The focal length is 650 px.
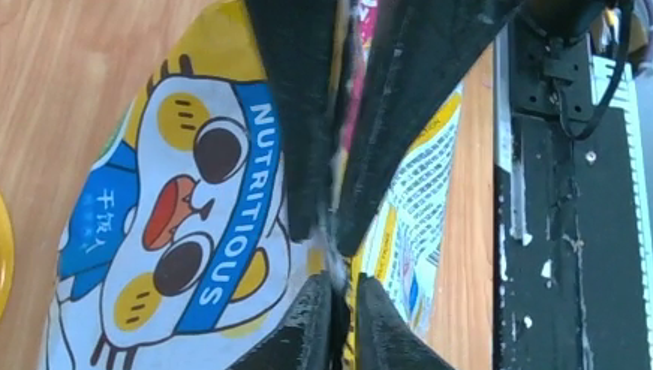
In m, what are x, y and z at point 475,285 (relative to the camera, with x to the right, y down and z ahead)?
(0.105, 0.071, 0.451)

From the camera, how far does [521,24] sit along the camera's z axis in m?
0.54

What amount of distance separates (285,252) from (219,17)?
9.9 centimetres

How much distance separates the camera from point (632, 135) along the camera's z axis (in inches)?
20.96

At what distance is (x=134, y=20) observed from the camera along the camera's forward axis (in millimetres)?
473

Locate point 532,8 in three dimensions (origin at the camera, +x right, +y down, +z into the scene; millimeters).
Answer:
(169, -145, 531)

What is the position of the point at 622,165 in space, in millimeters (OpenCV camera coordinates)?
(241, -16, 518)

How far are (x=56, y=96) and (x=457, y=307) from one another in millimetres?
305

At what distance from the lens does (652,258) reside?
0.49 metres

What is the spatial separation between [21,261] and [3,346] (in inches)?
2.01

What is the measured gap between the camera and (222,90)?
24.1 cm

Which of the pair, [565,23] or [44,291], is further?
[565,23]

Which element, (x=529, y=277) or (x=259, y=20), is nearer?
(x=259, y=20)

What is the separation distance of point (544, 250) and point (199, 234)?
1.059 ft

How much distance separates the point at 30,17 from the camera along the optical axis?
456mm

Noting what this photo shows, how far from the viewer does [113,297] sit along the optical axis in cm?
24.0

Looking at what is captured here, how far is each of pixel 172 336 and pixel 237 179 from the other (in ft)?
0.19

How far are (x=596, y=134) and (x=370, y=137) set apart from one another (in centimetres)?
45.3

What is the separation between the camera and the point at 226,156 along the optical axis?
0.764ft

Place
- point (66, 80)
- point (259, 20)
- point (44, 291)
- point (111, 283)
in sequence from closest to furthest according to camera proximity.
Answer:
point (259, 20) < point (111, 283) < point (44, 291) < point (66, 80)

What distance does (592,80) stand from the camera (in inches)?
21.36

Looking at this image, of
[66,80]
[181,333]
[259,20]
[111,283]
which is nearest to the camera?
[259,20]
